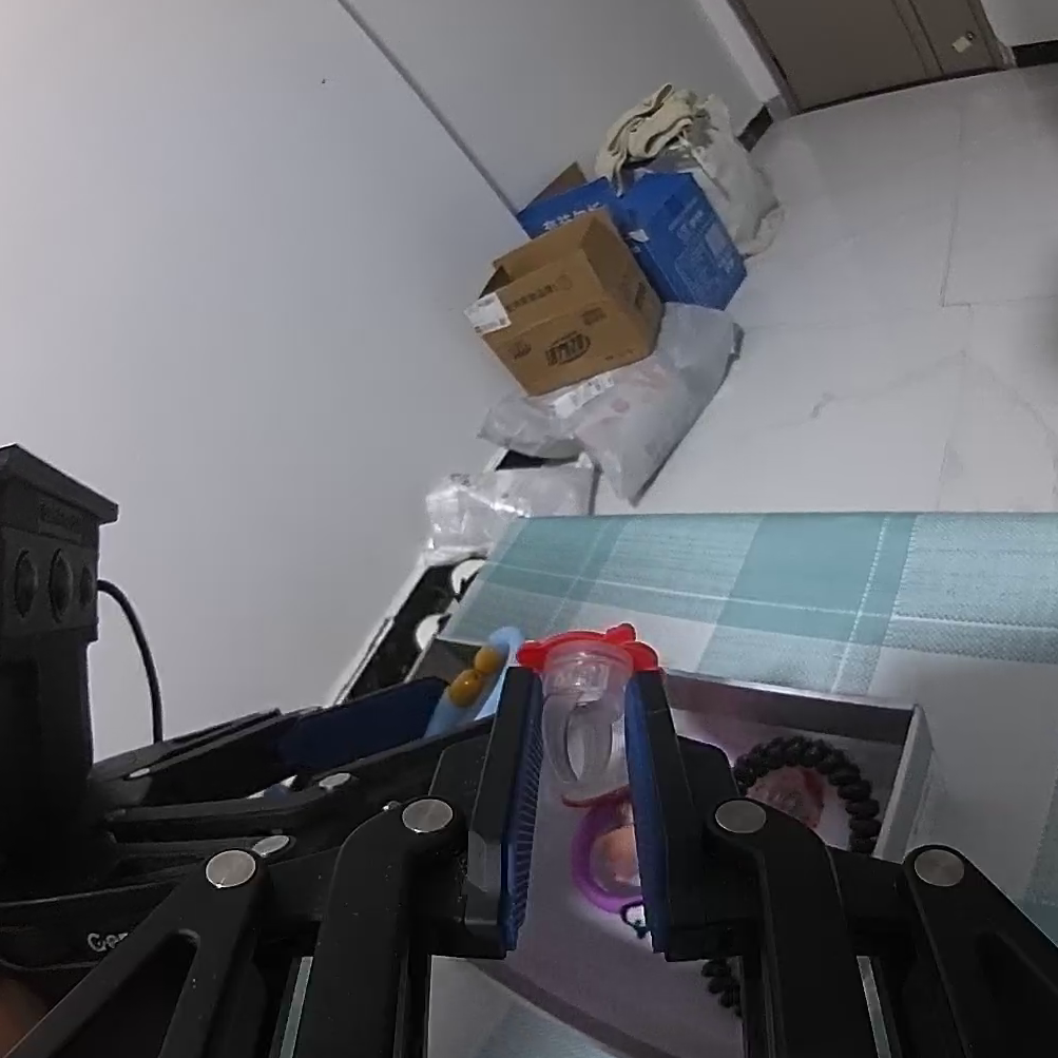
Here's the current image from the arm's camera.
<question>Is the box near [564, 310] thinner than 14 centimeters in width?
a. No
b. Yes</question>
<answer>a.</answer>
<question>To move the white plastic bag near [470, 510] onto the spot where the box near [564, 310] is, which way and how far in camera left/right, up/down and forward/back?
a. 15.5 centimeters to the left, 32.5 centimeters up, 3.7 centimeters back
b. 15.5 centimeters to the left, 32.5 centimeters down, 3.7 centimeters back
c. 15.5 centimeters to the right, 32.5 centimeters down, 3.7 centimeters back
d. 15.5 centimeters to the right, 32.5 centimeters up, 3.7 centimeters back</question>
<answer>d.</answer>
